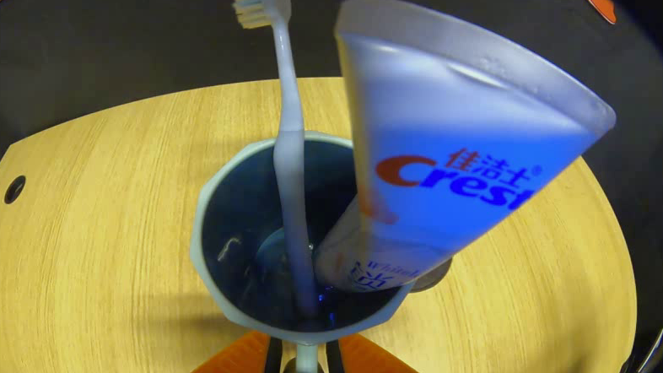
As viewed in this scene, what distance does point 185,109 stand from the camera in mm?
320

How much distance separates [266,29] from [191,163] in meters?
0.206

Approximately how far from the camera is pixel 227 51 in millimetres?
285

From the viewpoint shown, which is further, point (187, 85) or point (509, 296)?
point (187, 85)

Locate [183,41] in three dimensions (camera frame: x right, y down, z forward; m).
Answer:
(-0.169, -0.208, 0.248)

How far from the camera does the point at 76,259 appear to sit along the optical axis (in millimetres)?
189

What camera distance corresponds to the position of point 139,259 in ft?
0.662

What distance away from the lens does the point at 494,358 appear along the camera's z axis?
0.585 feet

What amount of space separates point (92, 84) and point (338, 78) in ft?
1.194

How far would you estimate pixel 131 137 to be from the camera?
28.7 centimetres

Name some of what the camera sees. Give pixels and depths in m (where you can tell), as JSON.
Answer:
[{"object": "toothpaste", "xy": [449, 154]}, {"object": "toothbrush", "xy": [288, 147]}, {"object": "wooden desk", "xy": [94, 256], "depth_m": 0.196}, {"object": "cup", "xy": [230, 238]}]

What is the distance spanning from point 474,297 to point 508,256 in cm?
7.1

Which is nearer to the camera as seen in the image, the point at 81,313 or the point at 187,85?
the point at 81,313

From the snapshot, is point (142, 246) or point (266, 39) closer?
point (142, 246)

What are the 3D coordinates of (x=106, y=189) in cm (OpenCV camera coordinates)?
(-26.7, -0.4, 24.2)

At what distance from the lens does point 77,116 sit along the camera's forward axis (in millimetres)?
277

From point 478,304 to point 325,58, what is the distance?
0.376 m

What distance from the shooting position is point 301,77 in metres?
0.358
